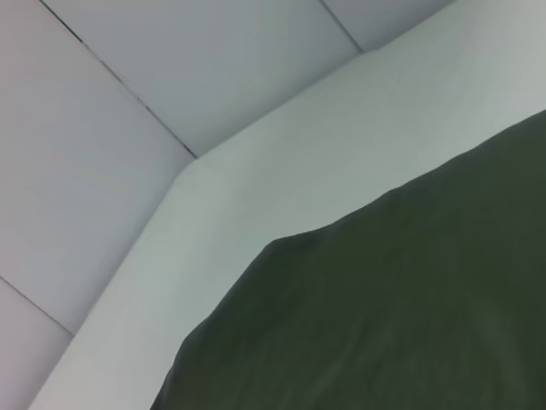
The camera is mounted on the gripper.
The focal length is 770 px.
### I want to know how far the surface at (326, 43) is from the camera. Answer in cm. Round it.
~105 centimeters

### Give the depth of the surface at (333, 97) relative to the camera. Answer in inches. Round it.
~39 inches

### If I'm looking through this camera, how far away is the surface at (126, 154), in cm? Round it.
~122 centimeters

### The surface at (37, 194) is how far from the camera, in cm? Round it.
~109 centimeters

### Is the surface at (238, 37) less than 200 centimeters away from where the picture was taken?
Yes

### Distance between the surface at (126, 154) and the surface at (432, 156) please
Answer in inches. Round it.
~26 inches

